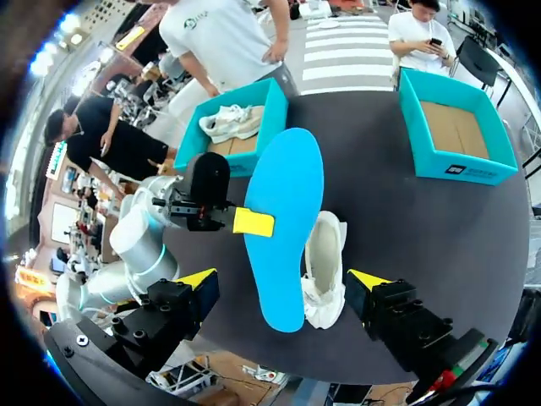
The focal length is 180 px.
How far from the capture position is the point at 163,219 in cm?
25.6

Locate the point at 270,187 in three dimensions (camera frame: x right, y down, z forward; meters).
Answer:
(-0.013, -0.022, 0.189)

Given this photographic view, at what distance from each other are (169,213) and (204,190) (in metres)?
0.066

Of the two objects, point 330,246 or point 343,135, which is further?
point 343,135

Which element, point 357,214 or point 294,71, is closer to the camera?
point 357,214

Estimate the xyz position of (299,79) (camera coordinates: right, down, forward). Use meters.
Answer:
(0.190, -1.426, 1.588)

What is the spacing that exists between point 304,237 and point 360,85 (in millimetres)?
1827

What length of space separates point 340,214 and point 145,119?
4720 mm

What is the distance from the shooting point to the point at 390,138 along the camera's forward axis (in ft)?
1.401

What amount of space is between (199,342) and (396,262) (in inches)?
40.20

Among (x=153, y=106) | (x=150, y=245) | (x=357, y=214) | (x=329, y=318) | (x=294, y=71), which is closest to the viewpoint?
(x=150, y=245)

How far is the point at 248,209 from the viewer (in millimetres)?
193

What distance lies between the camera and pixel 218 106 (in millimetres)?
591

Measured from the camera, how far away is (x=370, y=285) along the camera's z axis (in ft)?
0.262

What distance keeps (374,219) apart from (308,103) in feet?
1.484

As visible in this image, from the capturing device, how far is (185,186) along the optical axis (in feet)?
0.703

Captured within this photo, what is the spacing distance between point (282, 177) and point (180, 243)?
662mm

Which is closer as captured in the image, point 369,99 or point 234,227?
point 234,227

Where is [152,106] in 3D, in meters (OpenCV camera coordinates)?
(-2.783, -2.167, 2.587)

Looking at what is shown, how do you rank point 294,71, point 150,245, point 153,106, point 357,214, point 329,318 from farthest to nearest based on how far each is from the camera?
point 153,106 → point 294,71 → point 357,214 → point 329,318 → point 150,245

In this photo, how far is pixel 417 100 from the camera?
0.923ft

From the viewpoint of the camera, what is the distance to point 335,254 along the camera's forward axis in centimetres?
35.0

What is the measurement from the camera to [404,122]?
1.356ft
